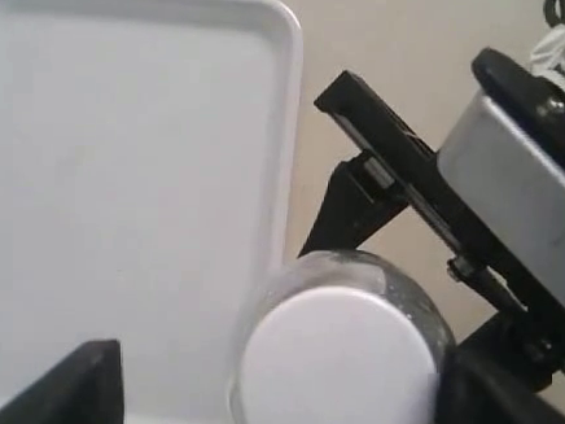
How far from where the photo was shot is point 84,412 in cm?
9.7

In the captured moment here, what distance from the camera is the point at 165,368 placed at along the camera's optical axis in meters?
0.356

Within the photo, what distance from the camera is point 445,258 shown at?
0.357 meters

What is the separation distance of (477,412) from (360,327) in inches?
1.02

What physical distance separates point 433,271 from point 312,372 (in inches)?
9.88

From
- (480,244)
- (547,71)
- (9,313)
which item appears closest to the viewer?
(547,71)

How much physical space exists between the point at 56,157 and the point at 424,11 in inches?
9.16

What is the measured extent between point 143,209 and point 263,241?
7.3 centimetres

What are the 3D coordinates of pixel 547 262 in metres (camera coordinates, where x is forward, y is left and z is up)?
(0.162, -0.067, -0.013)

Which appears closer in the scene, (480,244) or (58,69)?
(480,244)

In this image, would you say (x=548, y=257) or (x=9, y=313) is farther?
(x=9, y=313)

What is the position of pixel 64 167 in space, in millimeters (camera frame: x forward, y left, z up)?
(375, 128, 26)

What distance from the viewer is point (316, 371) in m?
0.118

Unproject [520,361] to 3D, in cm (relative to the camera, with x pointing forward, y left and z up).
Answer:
(23.5, -8.7, -5.5)

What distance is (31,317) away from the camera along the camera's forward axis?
36.3 cm

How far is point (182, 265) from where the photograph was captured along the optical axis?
1.192ft

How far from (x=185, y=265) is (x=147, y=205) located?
4.2cm

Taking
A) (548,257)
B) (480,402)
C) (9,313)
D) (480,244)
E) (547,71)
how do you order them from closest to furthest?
(480,402) → (548,257) → (547,71) → (480,244) → (9,313)

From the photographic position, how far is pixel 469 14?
1.234 feet

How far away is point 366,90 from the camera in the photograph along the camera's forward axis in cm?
23.9

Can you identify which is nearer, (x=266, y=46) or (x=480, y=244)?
(x=480, y=244)

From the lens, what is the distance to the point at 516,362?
23.6 centimetres

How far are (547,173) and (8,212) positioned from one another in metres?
0.313
